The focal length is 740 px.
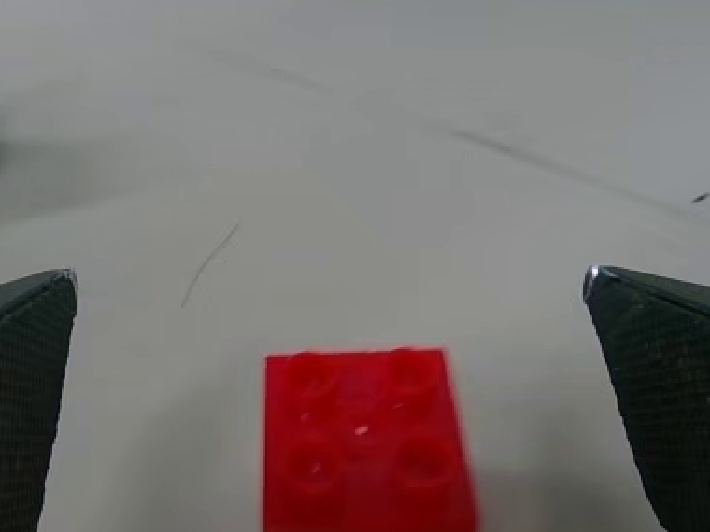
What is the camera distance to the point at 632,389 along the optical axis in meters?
0.10

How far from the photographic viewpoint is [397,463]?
0.353ft

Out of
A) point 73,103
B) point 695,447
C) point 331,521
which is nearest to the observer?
point 695,447

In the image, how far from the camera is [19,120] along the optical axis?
0.768 ft

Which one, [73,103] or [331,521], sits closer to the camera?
[331,521]

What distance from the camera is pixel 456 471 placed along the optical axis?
0.355 feet

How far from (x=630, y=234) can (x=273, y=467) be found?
0.389ft

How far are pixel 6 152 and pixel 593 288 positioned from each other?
0.619 ft

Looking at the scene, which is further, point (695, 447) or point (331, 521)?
point (331, 521)

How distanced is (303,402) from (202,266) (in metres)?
0.08

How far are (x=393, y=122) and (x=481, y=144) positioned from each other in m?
0.03

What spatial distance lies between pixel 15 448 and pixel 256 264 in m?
0.11

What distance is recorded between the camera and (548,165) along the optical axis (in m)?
0.21

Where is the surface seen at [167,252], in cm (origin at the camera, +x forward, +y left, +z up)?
(18.9, 4.9, 0.3)

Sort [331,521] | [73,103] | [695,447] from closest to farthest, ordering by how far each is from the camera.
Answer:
[695,447] < [331,521] < [73,103]

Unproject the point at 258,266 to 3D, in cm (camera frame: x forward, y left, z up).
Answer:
(18.5, 2.4, 0.0)

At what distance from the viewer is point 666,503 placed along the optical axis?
0.09 meters

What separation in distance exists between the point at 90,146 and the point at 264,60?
0.234ft

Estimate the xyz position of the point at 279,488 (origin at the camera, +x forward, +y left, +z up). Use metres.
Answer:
(0.106, 0.011, -0.031)

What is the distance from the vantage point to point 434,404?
0.383ft

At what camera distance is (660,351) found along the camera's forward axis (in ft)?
0.29

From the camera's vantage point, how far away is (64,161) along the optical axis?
218 millimetres
